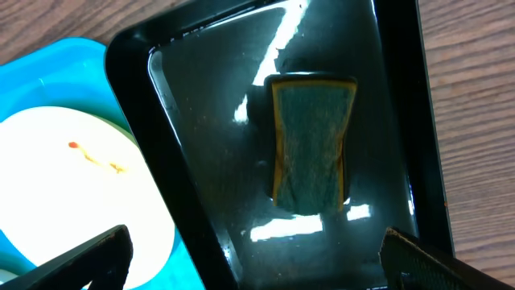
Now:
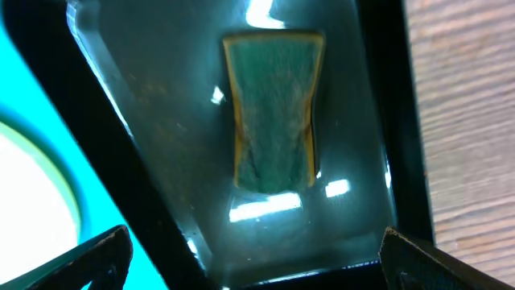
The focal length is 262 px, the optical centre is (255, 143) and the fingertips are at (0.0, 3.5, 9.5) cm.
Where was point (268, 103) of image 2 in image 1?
[308, 138]
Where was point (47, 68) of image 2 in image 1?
[129, 101]
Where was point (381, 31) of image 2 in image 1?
[405, 81]
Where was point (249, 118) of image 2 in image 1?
[290, 150]
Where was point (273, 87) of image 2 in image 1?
[312, 125]
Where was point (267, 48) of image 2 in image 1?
[309, 93]
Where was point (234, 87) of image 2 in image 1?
[278, 123]
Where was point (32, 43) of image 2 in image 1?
[120, 81]
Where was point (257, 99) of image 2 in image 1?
[298, 134]
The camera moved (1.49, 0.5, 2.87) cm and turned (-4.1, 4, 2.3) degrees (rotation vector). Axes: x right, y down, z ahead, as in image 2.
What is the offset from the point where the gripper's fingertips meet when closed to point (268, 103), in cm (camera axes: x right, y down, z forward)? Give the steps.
Match in image 1: (308, 138)
Lens distortion: small
With the camera's turn undone = (308, 138) rotated by (4.1, -4, -2.3) degrees = (289, 118)
Disparity in x = 289 - 268 = 21 px
Pixels from centre = 289 - 255 = 34 px
Depth = (focal length · move right - pixels from centre · move ahead) / disparity = (262 · 1.49 - 34 · 2.87) / 21 = (390.38 - 97.58) / 21 = 292.8 / 21 = 13.9 cm
Right of the camera = (x - centre x) · depth / focal length = (268 - 255) · 13.9 / 262 = 0.7 cm
Down from the camera = (y - centre y) · depth / focal length = (103 - 143) · 13.9 / 262 = -2.1 cm
Offset = (right, down, depth) - fingertips = (0.7, -2.1, 13.9) - (0.0, 3.5, 9.5) = (0.7, -5.6, 4.4) cm
Between the fingers? no
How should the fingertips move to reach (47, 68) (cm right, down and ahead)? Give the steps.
Match in image 1: (129, 101)
Lens distortion: small
With the camera's turn undone = (129, 101) rotated by (4.1, -4, -2.3) degrees = (102, 85)
Disparity in x = 102 - 47 = 55 px
Pixels from centre = 102 - 255 = -153 px
Depth = (focal length · move right - pixels from centre · move ahead) / disparity = (262 · 1.49 - (-153) · 2.87) / 55 = (390.38 - (-439.11)) / 55 = 829.49 / 55 = 15.1 cm
Right of the camera = (x - centre x) · depth / focal length = (47 - 255) · 15.1 / 262 = -12.0 cm
Down from the camera = (y - centre y) · depth / focal length = (68 - 143) · 15.1 / 262 = -4.3 cm
Offset = (right, down, depth) - fingertips = (-12.0, -4.3, 15.1) - (0.0, 3.5, 9.5) = (-12.0, -7.8, 5.6) cm
Between the fingers? no
